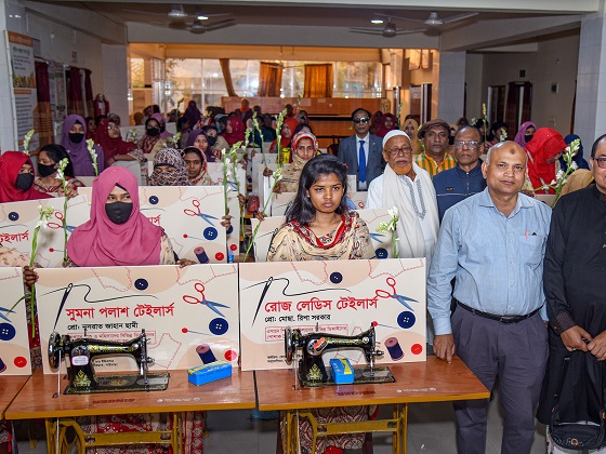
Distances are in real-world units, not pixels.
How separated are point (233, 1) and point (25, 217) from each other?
4683mm

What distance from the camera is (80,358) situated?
8.53ft

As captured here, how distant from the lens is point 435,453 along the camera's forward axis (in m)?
3.62

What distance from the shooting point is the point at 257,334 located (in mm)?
2769

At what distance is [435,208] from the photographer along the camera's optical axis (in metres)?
4.23

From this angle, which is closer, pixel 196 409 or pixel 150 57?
pixel 196 409

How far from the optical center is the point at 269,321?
2.77m

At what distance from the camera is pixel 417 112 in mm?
18260

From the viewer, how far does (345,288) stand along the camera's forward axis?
276 centimetres

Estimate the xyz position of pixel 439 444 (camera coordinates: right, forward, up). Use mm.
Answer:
(770, 3704, -1226)

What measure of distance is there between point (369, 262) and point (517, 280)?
2.14 feet

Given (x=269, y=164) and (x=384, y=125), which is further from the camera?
(x=384, y=125)

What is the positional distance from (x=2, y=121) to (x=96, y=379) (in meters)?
6.23

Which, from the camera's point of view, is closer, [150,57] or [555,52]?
[555,52]

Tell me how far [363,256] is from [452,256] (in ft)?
1.46

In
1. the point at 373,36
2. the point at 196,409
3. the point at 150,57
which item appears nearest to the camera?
the point at 196,409

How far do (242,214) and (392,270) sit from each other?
111 inches

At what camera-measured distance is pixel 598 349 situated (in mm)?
2778

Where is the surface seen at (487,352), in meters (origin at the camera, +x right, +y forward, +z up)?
(0.82, 2.91, -0.56)

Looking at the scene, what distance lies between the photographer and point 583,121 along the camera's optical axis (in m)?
8.80

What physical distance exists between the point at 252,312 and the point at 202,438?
1.03 meters

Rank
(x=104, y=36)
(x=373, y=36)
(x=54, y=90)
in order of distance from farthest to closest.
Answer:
(x=373, y=36) > (x=104, y=36) > (x=54, y=90)

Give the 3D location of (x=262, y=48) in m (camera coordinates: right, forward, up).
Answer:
(-1.13, 18.55, 5.01)
